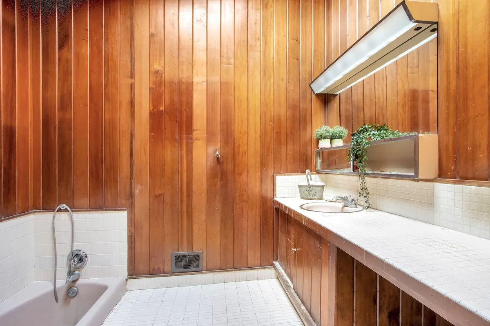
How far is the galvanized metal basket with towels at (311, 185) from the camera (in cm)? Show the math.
Endpoints: (308, 169), (308, 199)
Physical span ≈ 27.2 cm
Span in the image = 199 - 169 = 30 px
Focal length ≈ 220 px
Distance = focal length * physical span / span in the image = 220 * 27.2 / 30 = 199.5 cm
